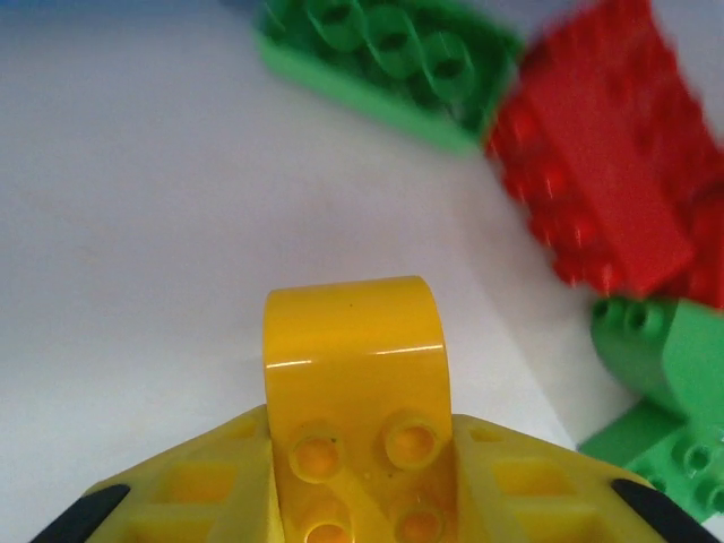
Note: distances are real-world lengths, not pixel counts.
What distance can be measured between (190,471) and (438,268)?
0.094 metres

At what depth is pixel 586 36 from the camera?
12.0 cm

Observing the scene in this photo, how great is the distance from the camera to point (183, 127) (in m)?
0.130

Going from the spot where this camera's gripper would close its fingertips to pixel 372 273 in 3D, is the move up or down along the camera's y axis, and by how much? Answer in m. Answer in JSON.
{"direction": "up", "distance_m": 0.034}

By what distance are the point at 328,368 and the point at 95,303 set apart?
3.61 inches

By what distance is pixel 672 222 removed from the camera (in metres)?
0.116

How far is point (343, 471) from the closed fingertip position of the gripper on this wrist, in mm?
17

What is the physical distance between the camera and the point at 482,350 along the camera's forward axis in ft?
0.477

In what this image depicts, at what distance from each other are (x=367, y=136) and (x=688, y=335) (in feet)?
0.348

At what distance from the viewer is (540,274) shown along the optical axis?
5.73 inches

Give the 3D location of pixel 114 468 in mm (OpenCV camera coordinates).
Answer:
(-76, 61, 135)

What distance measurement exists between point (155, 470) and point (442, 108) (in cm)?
10.4

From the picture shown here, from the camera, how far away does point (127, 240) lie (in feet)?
0.429

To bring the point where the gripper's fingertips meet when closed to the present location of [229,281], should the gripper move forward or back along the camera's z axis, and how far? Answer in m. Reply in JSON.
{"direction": "forward", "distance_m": 0.041}

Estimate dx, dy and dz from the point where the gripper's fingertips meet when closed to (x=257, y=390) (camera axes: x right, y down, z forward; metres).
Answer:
(-0.034, 0.003, 0.045)

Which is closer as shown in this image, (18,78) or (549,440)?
(18,78)

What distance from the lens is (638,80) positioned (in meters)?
0.122

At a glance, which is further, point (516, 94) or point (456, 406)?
point (456, 406)

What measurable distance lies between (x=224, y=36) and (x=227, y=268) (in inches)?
2.68

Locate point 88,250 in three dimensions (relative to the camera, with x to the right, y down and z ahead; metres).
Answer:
(-0.081, -0.006, 0.130)

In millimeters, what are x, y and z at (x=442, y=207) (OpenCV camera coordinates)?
(25, -20, 140)

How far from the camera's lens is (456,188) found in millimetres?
140

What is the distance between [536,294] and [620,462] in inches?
2.24

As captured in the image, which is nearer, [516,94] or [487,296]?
[516,94]

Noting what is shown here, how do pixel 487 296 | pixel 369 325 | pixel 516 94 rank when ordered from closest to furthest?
pixel 369 325 < pixel 516 94 < pixel 487 296

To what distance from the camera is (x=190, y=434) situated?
0.137 m

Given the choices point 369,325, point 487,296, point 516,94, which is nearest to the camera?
point 369,325
